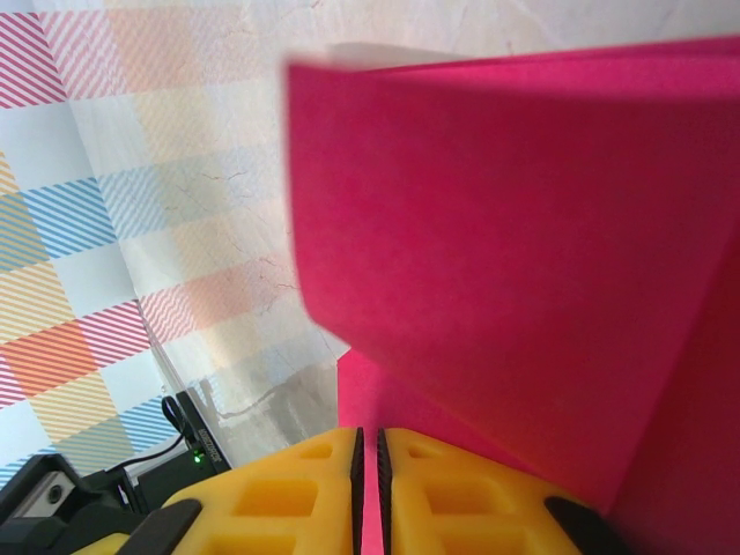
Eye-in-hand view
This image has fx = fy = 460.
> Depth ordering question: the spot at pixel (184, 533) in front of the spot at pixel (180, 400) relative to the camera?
yes
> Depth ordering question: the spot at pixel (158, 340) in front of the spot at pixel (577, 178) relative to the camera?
no
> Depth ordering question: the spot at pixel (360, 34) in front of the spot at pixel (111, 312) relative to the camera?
yes
